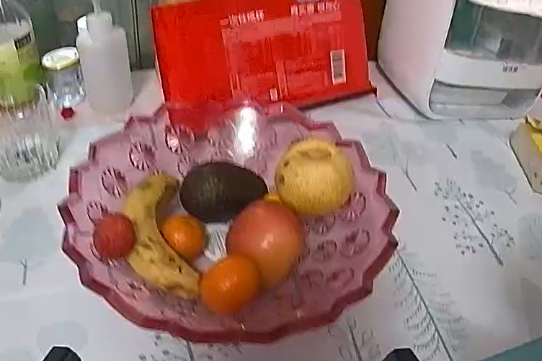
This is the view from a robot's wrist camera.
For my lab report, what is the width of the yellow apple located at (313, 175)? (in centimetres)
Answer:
6.7 centimetres
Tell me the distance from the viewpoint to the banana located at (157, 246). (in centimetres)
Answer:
34.1 centimetres
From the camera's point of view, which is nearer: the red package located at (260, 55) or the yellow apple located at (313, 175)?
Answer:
The yellow apple
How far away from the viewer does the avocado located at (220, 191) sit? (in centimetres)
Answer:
38.7 centimetres
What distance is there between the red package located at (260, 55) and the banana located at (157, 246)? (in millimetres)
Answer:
259 millimetres
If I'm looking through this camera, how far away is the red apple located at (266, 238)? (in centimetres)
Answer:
33.7 centimetres
